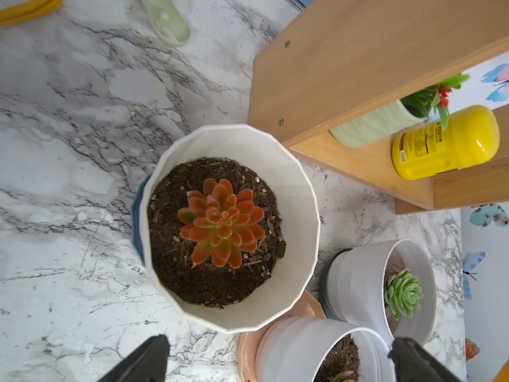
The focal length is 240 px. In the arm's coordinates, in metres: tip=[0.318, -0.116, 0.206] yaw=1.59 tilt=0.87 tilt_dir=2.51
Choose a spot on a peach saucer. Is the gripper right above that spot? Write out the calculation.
Peach saucer: pixel (305, 308)
Going straight down, the gripper lands at: (208, 313)
Gap right in the picture ≈ 0.173 m
Gap up in the picture ≈ -0.028 m (as if seen from straight overhead; perspective puts the point's pixel above the landing spot)
Picture right, in the arm's axes = (cos(yaw), sin(yaw)) = (cos(1.59), sin(1.59)) = (-0.019, 1.000)
Picture up, in the arm's axes = (-sin(yaw), cos(yaw)) = (-1.000, -0.019)
Move = gap right × picture right + gap up × picture up = 0.173 × (-0.019, 1.000) + (-0.028) × (-1.000, -0.019) = (0.025, 0.174) m
New position = tip + move = (0.318, -0.116) + (0.025, 0.174) = (0.343, 0.058) m
Length of the move = √(0.025² + 0.174²) = 0.176 m
Lined up (within 0.02 m)? 0.176 ≥ 0.02, so no
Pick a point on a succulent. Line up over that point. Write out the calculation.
Succulent: pixel (220, 217)
Going straight down, the gripper lands at: (208, 313)
Gap right in the picture ≈ 0.006 m
Gap up in the picture ≈ 0.062 m
Picture right, in the arm's axes = (cos(yaw), sin(yaw)) = (cos(1.59), sin(1.59)) = (-0.019, 1.000)
Picture up, in the arm's axes = (-sin(yaw), cos(yaw)) = (-1.000, -0.019)
Move = gap right × picture right + gap up × picture up = 0.006 × (-0.019, 1.000) + 0.062 × (-1.000, -0.019) = (-0.062, 0.005) m
New position = tip + move = (0.318, -0.116) + (-0.062, 0.005) = (0.256, -0.111) m
Length of the move = √((-0.062)² + 0.005²) = 0.062 m
Already lined up (within 0.02 m)? 0.062 ≥ 0.02, so no
